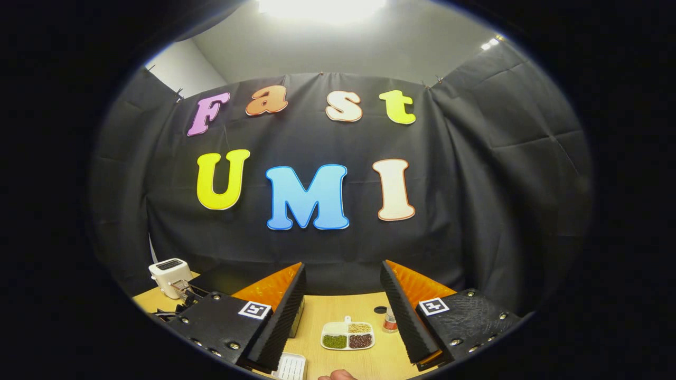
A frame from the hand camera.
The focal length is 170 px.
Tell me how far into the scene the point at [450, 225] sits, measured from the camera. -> around 69.6 centimetres
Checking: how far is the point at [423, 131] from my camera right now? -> around 78.8 centimetres
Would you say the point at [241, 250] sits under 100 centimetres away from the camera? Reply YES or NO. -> YES
